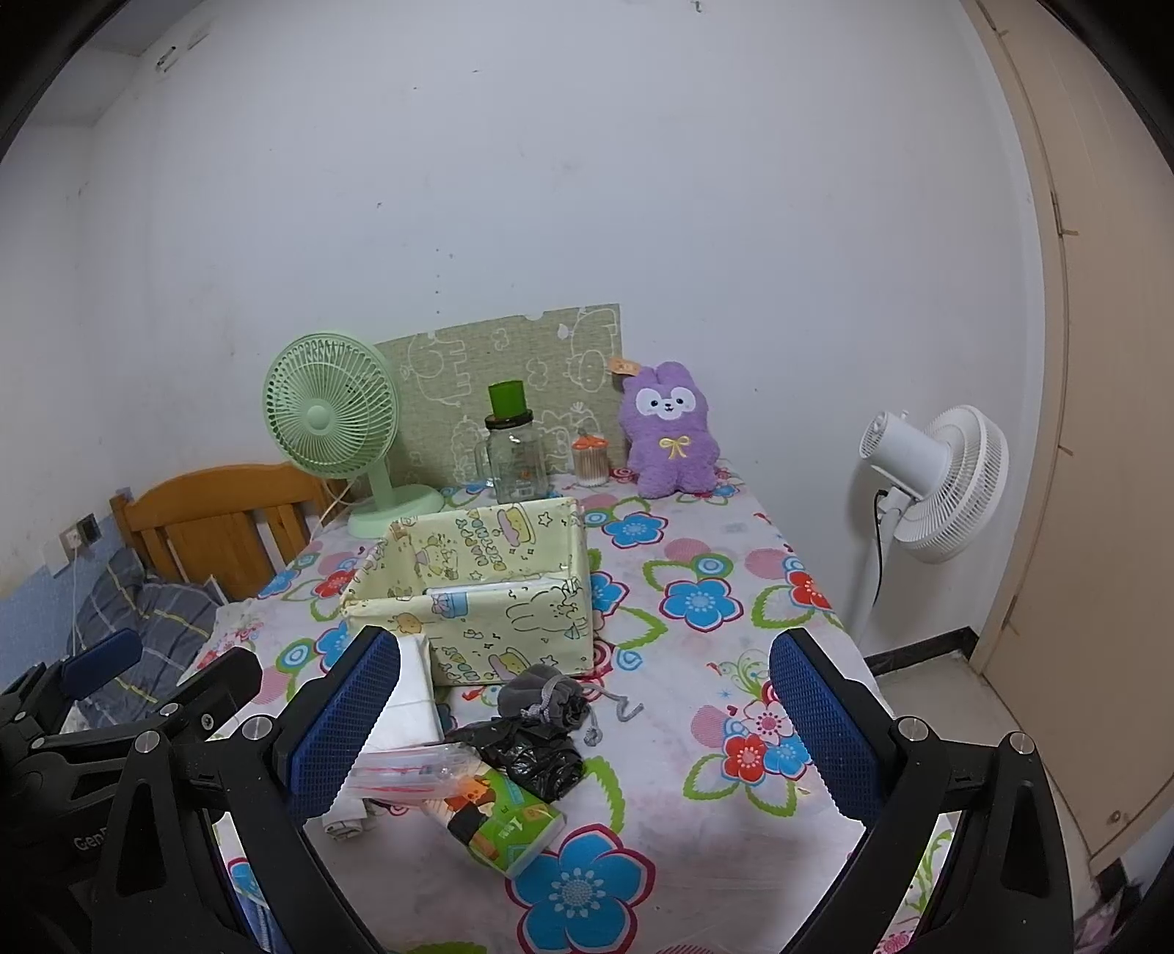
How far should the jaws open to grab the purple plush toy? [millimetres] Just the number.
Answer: 119
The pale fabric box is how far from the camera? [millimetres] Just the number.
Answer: 328
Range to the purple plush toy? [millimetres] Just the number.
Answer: 633
